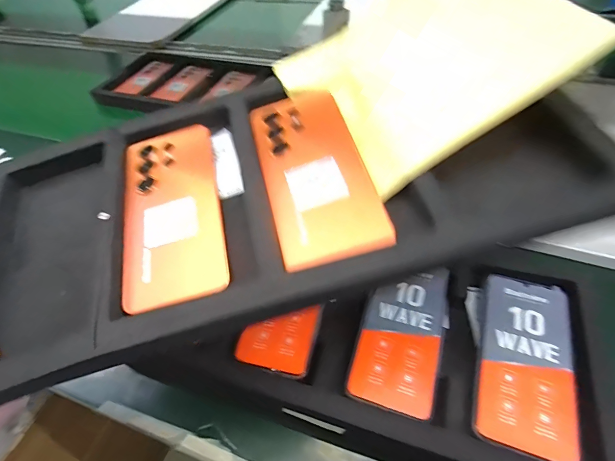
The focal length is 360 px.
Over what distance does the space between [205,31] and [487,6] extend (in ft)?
4.403

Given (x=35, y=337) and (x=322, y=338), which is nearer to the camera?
(x=35, y=337)

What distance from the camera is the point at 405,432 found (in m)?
0.318

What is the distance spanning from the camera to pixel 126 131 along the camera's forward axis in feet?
1.087

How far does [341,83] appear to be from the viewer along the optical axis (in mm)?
337

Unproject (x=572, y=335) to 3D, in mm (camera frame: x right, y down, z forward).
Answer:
(255, 101, 366)

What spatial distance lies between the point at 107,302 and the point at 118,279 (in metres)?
0.020

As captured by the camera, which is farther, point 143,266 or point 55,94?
point 55,94

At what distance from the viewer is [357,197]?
0.264 meters

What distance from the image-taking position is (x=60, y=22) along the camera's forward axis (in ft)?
4.864

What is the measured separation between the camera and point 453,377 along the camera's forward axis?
0.346 metres

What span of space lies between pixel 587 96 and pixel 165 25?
4.260 ft

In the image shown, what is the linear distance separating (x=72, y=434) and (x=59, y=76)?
1.167m

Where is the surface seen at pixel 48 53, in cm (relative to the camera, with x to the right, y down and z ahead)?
(-87.6, -59.7, 117.9)

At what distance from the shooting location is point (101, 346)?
0.726ft

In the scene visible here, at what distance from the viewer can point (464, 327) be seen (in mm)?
384

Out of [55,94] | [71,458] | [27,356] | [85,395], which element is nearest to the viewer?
[27,356]

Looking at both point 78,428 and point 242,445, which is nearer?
point 242,445

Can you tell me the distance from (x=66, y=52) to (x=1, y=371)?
1.324 m

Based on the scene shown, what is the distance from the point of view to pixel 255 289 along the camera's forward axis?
228mm

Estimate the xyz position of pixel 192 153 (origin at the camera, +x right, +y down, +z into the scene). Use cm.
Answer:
(-10.5, -7.0, 32.3)

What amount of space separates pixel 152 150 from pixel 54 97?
1284 mm

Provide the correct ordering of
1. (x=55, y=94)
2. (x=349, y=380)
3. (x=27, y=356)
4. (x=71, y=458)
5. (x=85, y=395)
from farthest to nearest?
(x=55, y=94) > (x=71, y=458) > (x=85, y=395) > (x=349, y=380) > (x=27, y=356)
